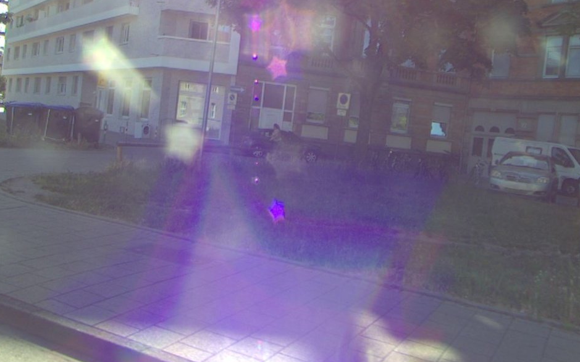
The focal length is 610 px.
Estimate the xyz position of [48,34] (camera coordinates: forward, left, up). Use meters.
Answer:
(47.56, 19.49, 11.36)

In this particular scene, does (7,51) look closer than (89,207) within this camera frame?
No

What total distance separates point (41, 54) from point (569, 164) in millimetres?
42695

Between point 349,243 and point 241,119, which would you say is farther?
point 241,119

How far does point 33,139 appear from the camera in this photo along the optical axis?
18544 millimetres

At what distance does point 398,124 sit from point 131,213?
28.0 m

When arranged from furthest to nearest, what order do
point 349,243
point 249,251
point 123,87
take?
point 123,87
point 349,243
point 249,251

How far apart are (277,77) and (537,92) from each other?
1330 cm

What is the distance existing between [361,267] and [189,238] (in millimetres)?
2025

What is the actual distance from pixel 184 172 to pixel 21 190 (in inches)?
195

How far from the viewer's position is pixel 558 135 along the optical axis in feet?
101

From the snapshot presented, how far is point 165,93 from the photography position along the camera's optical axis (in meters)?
32.8

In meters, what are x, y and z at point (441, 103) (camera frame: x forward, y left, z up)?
(34.51, -8.43, 4.21)

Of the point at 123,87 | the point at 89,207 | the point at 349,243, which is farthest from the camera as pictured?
the point at 123,87

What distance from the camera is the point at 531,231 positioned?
441 inches

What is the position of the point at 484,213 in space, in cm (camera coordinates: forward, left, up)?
(1318, -408, -64)

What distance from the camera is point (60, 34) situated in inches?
1819

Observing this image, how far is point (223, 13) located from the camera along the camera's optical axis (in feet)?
59.4

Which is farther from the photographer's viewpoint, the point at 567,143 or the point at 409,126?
the point at 409,126

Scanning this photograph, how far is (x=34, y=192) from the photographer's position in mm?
9446

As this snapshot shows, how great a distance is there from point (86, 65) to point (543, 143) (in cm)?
2957

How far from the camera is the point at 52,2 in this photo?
158 feet

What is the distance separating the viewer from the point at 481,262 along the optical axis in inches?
313
